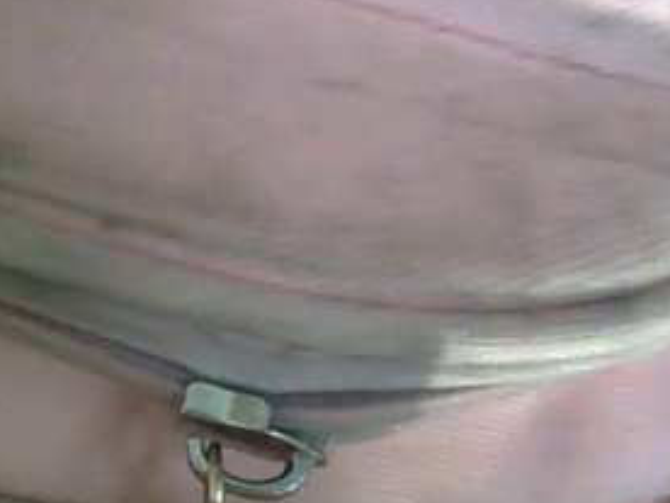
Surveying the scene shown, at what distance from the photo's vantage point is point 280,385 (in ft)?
0.299

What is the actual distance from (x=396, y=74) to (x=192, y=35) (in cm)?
1.8

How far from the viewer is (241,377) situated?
9.0 centimetres

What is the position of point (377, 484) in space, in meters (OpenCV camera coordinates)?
(0.004, 0.023, 0.095)

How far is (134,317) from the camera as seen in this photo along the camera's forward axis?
86mm

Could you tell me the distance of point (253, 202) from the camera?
8.4 centimetres

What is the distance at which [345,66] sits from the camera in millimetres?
85

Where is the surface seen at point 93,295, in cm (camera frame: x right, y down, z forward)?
(-2.2, 0.4, 8.5)

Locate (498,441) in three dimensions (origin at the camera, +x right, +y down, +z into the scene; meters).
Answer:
(0.016, 0.018, 0.095)

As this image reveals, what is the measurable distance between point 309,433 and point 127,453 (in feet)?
0.060

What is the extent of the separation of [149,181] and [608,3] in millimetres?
43

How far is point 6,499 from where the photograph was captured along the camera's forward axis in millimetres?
91

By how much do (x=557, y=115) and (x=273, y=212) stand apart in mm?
27

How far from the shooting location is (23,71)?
82 mm

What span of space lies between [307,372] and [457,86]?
3.0 centimetres

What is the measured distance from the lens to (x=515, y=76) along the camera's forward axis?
8.8cm

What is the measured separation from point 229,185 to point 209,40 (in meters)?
0.013

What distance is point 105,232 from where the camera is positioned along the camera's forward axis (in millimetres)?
84
